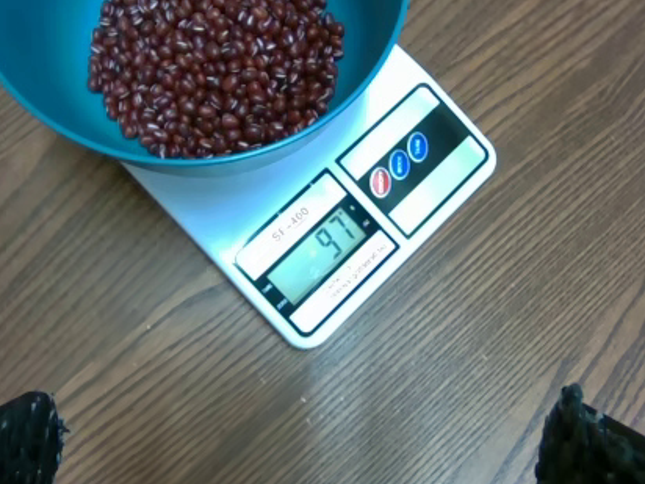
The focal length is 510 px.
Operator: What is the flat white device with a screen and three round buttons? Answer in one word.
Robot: Scale
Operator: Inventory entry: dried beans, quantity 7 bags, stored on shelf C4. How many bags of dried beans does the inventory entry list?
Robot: The entry lists 7 bags of dried beans.
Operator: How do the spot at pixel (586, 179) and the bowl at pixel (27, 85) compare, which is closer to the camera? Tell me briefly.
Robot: Going with the bowl at pixel (27, 85).
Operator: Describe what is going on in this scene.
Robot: A blue bowl holding many small, shiny, dark red beans sits on a white digital scale. The scale rests on a brown wood-grain surface, and dark gripper tips show at the two lower corners of the view.
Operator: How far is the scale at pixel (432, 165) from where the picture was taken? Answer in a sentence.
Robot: It's roughly 27.2cm from the lens.
